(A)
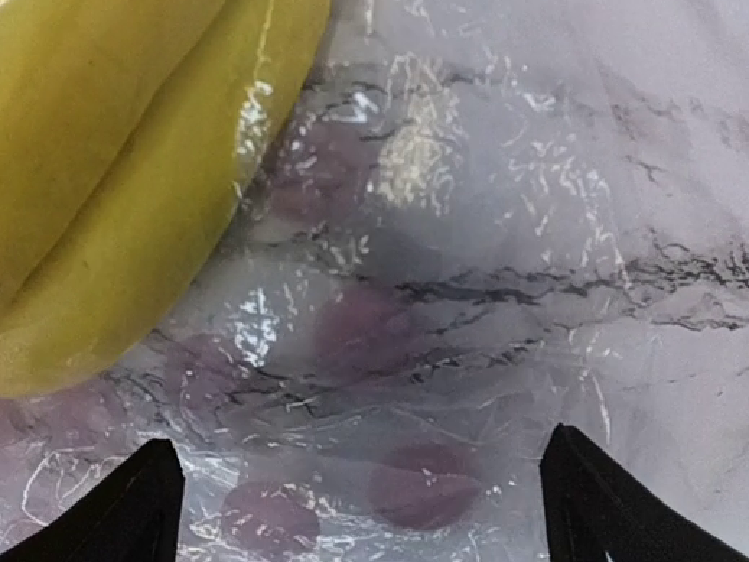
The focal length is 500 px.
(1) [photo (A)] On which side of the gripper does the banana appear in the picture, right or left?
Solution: left
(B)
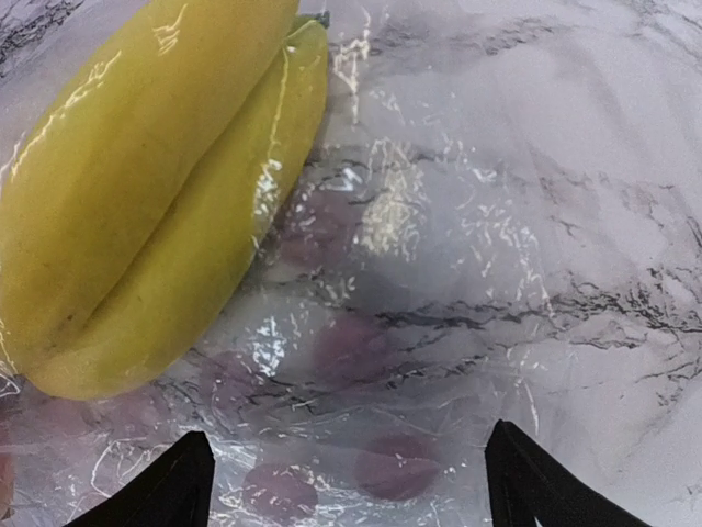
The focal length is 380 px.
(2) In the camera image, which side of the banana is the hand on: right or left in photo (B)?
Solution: right
